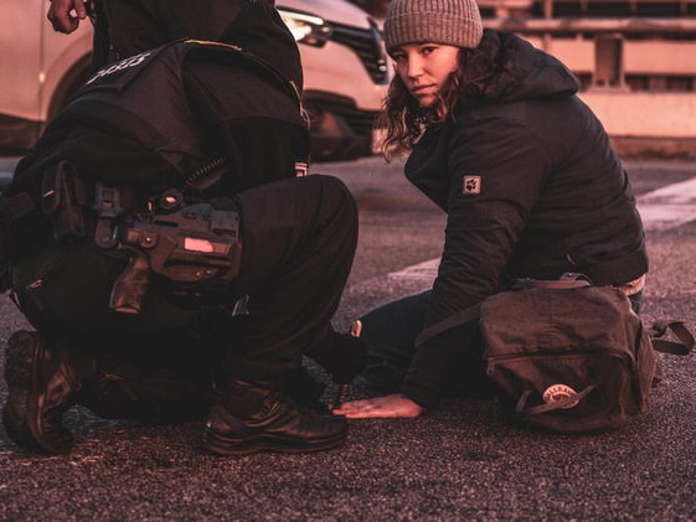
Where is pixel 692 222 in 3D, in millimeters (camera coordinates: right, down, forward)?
(1881, -210, 7292)

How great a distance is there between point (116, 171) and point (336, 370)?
87 centimetres

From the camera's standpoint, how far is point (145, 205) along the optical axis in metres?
2.60

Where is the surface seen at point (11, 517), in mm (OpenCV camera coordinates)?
(-634, 484, 2474)

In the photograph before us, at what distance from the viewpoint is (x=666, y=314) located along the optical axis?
4.75 meters

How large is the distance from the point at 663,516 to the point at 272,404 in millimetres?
837

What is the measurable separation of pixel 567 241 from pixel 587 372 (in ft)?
1.59

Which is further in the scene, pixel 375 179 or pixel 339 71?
pixel 375 179

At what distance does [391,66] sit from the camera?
812 cm

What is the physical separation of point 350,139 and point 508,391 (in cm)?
471

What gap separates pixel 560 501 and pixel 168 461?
2.73ft

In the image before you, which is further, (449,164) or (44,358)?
(449,164)

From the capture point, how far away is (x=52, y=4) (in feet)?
12.7

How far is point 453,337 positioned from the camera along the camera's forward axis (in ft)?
10.3

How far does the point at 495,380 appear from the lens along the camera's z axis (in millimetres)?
3028

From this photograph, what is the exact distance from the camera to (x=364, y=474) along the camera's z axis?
9.06 feet

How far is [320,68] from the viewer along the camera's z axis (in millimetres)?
7520

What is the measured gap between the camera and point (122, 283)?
8.03 feet

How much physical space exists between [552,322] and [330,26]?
490 cm

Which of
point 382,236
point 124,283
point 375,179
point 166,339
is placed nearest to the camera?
point 124,283

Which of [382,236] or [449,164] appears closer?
[449,164]

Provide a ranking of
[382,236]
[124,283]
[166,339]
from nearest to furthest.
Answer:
[124,283] < [166,339] < [382,236]

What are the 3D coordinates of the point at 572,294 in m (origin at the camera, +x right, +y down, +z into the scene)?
(0.51, 0.08, 3.04)
